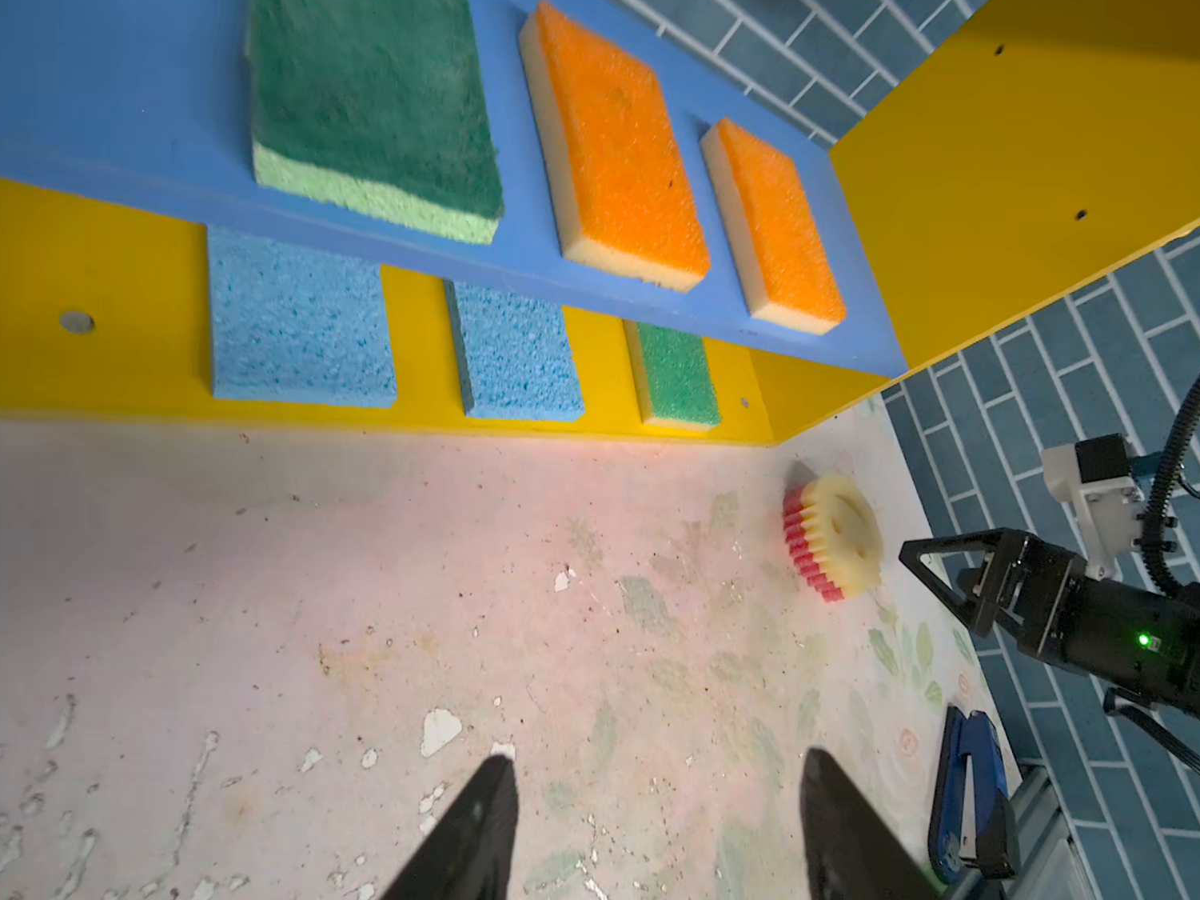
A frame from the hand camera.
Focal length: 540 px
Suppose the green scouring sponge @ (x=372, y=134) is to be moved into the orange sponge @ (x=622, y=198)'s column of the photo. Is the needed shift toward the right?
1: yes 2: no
1: yes
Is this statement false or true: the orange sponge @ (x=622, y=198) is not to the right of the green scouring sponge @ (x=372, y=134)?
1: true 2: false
2: false
